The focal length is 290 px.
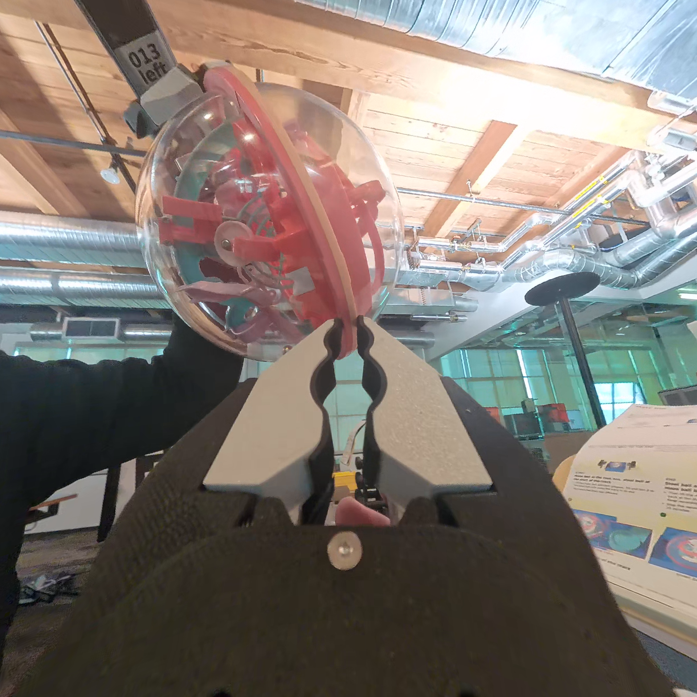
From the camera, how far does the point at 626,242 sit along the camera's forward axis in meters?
3.037

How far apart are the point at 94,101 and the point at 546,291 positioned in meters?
3.403

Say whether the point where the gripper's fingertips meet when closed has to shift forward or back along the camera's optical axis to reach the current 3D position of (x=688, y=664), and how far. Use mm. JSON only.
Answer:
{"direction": "forward", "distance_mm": 312}

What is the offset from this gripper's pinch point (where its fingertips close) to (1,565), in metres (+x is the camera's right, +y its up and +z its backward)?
(-0.337, -0.225, -0.131)

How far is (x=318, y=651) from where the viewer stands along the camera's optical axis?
3.9 cm

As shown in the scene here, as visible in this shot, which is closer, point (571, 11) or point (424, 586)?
point (424, 586)

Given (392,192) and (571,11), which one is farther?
(571,11)

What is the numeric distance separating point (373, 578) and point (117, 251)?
140.62 inches

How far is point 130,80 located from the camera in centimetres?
23.9

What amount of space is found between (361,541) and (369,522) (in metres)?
0.115

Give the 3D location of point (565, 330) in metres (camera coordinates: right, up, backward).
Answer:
(3.700, 0.301, -4.996)

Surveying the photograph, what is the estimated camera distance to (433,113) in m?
2.309

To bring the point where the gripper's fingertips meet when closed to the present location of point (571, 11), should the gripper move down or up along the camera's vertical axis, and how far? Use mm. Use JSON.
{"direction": "up", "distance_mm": 1296}

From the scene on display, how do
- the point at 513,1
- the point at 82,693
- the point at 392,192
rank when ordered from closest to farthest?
the point at 82,693 → the point at 392,192 → the point at 513,1

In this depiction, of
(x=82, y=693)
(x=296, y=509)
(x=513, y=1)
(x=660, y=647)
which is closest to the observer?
(x=82, y=693)

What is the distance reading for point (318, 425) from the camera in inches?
3.05

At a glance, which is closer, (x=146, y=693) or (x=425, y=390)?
(x=146, y=693)

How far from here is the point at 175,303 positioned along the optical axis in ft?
0.531

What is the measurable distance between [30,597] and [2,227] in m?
3.038

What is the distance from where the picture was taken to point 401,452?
0.232ft

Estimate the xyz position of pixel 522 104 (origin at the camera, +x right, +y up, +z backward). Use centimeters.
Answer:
(104.3, 145.8, -174.9)

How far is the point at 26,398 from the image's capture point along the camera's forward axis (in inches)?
12.52

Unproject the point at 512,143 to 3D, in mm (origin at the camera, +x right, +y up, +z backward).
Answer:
(1272, 1584, -2264)

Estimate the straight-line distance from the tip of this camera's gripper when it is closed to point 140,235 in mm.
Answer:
121

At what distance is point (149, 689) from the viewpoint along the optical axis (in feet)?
0.119

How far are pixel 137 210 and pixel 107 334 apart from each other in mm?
5348

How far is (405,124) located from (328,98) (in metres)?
0.654
